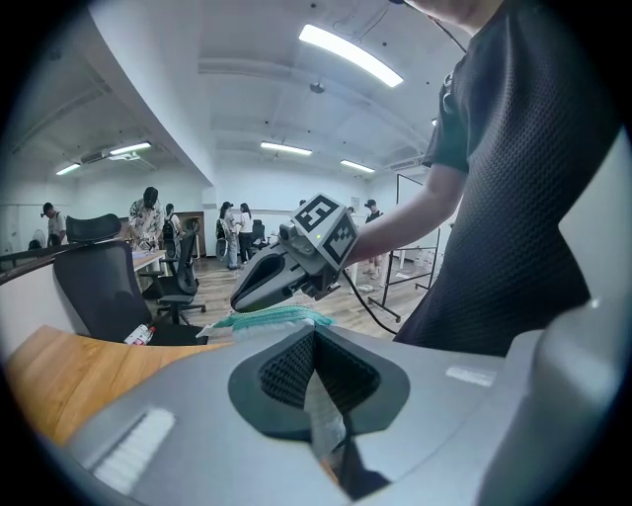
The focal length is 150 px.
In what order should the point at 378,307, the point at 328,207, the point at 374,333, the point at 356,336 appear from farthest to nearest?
the point at 378,307
the point at 374,333
the point at 328,207
the point at 356,336

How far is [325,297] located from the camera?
2.101 metres

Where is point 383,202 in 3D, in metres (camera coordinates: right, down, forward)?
(2.275, -1.664, 4.568)

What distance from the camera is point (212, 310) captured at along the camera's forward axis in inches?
62.38

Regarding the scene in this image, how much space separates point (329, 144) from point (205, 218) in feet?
12.468

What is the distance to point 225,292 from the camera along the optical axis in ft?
6.870

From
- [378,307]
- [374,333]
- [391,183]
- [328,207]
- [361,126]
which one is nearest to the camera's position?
[328,207]

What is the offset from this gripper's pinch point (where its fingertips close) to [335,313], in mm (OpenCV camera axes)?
(234, 697, 1609)

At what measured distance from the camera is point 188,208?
123.22 inches

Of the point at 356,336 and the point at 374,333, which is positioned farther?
the point at 374,333

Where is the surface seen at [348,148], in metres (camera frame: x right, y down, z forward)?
(0.883, -2.785, 3.492)

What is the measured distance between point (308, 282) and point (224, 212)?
3.807 metres

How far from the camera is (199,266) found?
9.993 feet

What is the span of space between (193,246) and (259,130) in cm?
299.3

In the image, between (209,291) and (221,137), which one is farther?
(221,137)

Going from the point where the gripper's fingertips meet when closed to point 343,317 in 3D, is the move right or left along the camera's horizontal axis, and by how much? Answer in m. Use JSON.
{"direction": "right", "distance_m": 0.317}

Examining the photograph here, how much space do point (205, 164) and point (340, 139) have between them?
10.330 ft

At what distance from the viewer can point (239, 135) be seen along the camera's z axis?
2.695 meters

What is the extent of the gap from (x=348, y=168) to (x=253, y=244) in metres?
3.829

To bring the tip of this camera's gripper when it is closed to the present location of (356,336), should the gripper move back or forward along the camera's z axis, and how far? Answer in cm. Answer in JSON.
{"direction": "back", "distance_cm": 2.4}

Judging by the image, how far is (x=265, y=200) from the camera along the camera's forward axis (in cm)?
395.9

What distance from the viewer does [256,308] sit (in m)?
0.175

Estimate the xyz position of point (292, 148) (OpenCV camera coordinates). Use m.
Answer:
(-0.499, -2.296, 2.900)

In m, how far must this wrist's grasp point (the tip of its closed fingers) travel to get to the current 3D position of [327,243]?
0.089

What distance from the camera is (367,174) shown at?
187.66 inches

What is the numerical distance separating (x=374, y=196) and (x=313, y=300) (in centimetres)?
440.1

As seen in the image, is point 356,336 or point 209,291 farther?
point 209,291
